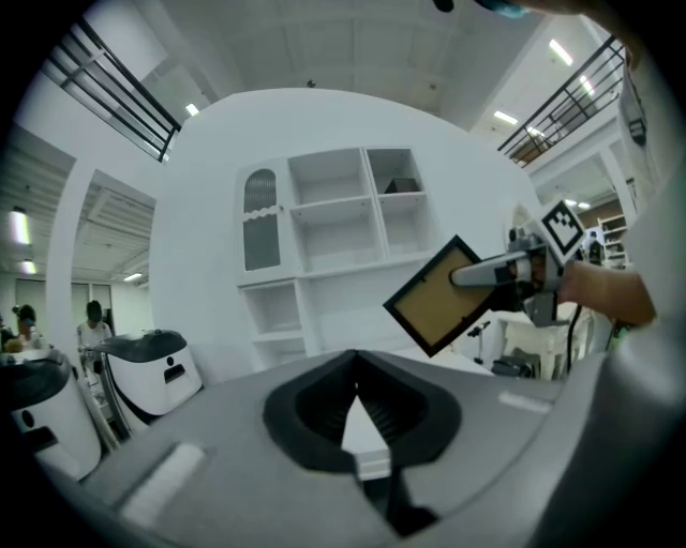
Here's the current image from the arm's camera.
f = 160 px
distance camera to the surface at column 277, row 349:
34.3 inches
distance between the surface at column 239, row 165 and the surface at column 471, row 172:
73.4 inches
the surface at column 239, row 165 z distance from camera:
39.2 inches
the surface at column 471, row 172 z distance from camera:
40.1 inches
